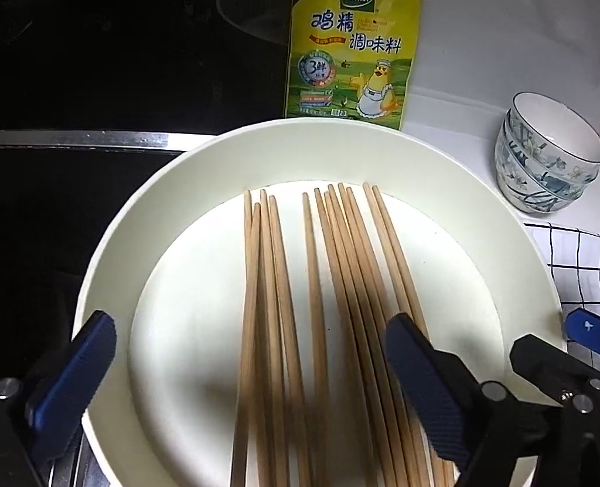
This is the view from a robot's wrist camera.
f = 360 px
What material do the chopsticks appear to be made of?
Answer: The chopsticks appear to be made of wood.
what is distance of point (229, 261) to the camera
Answer: 24.2 cm
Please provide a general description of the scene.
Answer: A large, round, pale container holds a number of brown chopsticks lying roughly parallel to one another. Behind it stands a yellow and green seasoning packet with Chinese lettering and a cartoon chicken, and a stack of patterned bowls sits to the right beside a checked cloth. Dark gripper fingers are visible at the lower left and lower right.
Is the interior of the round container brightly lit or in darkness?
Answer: Brightly lit.
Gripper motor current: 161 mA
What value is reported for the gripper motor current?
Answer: 161 mA.
Estimate the distance from the camera to the white plate @ (521, 246).
Answer: 22.2 cm
